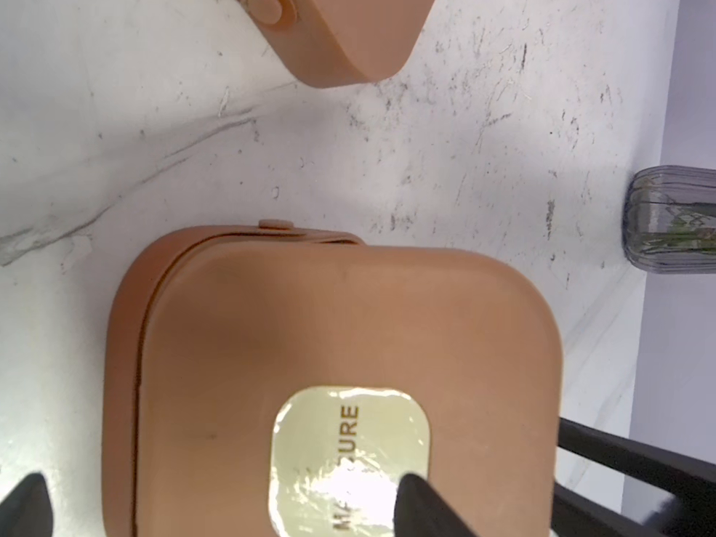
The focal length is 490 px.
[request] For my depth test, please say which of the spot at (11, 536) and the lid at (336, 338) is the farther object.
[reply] the lid at (336, 338)
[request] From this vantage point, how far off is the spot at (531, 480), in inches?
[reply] ~5.8 in
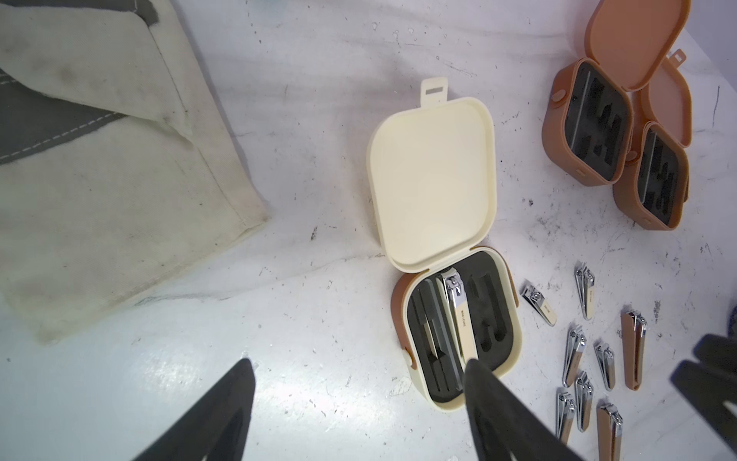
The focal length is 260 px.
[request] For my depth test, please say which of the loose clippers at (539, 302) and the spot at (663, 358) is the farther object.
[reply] the spot at (663, 358)
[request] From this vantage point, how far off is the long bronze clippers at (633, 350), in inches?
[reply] ~11.9 in
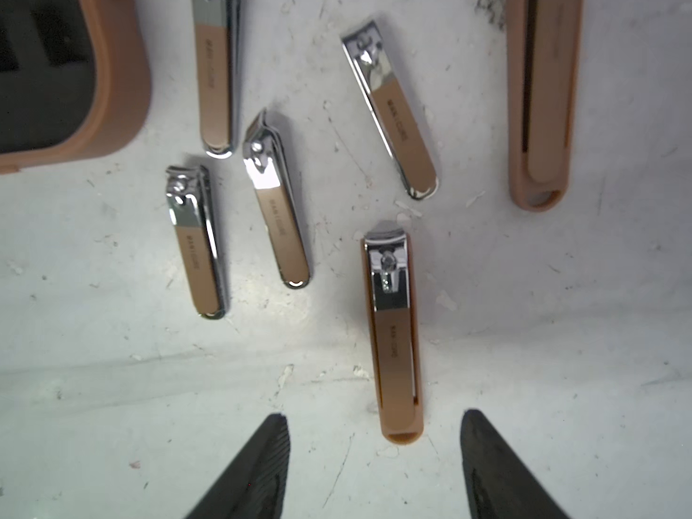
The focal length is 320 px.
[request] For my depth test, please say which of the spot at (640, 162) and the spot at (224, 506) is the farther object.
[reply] the spot at (640, 162)
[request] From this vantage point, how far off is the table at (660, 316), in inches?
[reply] ~4.8 in
